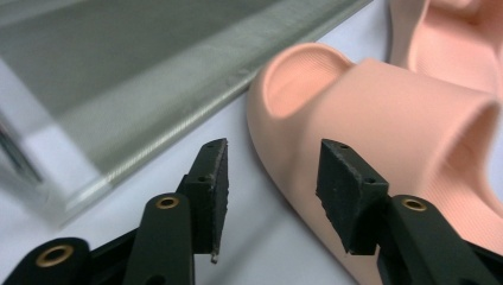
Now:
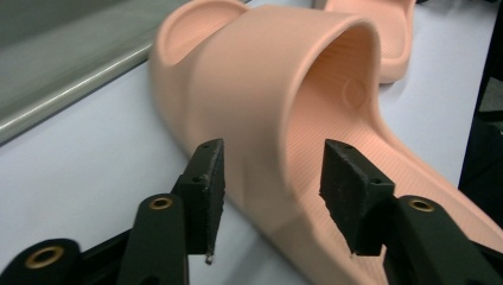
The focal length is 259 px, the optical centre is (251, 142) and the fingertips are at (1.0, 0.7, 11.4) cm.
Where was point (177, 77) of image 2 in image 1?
[286, 132]
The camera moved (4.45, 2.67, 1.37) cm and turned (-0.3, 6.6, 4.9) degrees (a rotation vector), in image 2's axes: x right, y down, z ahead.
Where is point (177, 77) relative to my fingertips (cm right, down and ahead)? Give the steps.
In image 1: (286, 132)
Lens distortion: small
Corrected for the turn = (286, 132) rotated by (0.3, -6.6, -4.9) degrees = (255, 129)
Shift in x = 255 - 177 = 78 px
Pixels from centre = 255 - 251 = 4 px
Depth = (focal length * move right - pixels from centre * move ahead) / shift = (259 * 4.45 - 4 * 1.37) / 78 = (1152.55 - 5.48) / 78 = 1147.07 / 78 = 14.7 cm
Right of the camera = (x - centre x) * depth / focal length = (177 - 251) * 14.7 / 259 = -4.2 cm
Down from the camera = (y - centre y) * depth / focal length = (77 - 142) * 14.7 / 259 = -3.7 cm
From the fingertips = (right, down, depth) - fingertips = (-4.2, -3.7, 14.7) - (1.0, 0.7, 11.4) = (-5.2, -4.4, 3.3) cm
Between the fingers? no
